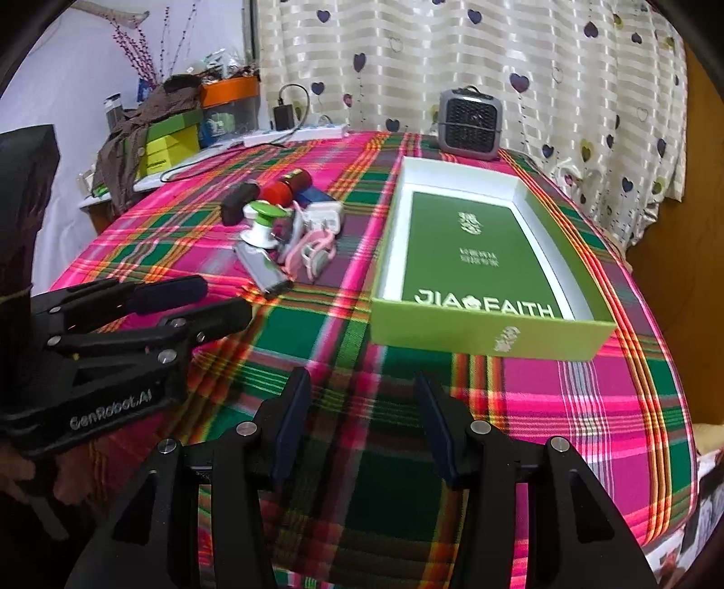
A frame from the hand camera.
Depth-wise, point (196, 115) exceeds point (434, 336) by 16.3 inches.
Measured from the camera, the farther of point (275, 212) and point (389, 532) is point (275, 212).
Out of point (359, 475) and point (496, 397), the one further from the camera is point (496, 397).
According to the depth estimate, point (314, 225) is 8.7 inches from the camera.
